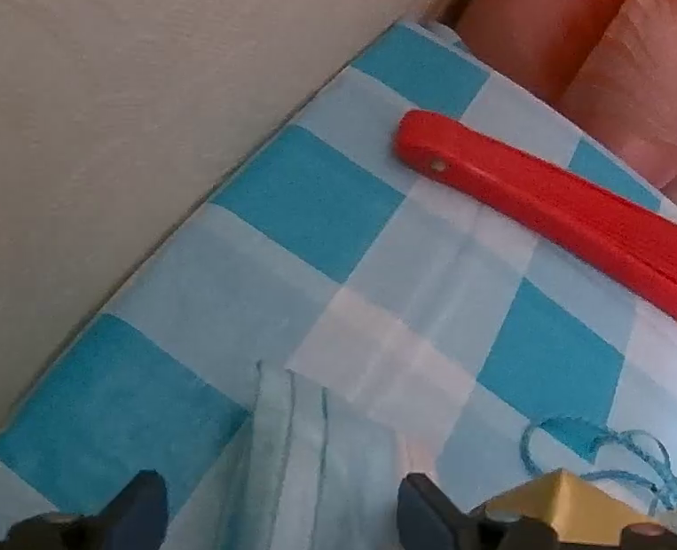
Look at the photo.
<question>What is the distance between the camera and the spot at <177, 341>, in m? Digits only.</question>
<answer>0.193</answer>
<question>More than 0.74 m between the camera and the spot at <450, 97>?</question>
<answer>No.</answer>
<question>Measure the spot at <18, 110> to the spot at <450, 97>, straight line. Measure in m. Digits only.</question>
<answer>0.240</answer>
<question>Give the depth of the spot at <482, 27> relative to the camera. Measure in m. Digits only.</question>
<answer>0.456</answer>
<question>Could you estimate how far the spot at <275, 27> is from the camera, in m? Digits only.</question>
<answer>0.188</answer>
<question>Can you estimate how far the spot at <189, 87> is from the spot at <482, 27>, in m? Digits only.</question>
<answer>0.357</answer>
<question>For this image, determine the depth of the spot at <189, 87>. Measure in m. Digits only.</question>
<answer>0.159</answer>
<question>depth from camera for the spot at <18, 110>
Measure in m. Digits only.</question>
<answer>0.100</answer>
